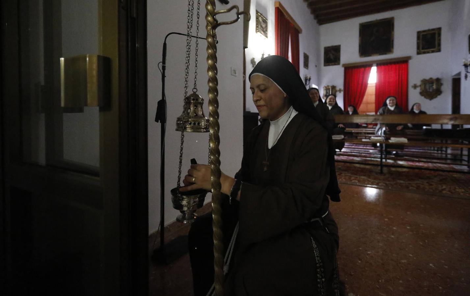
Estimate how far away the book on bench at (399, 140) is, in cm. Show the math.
Endpoints: (388, 140), (407, 140)
Actual size ≈ 32.8 cm
Size in the image = 407 - 388 = 19 px
Focal length ≈ 260 px
Distance = focal length · actual size / size in the image = 260 · 32.8 / 19 = 448.8 cm
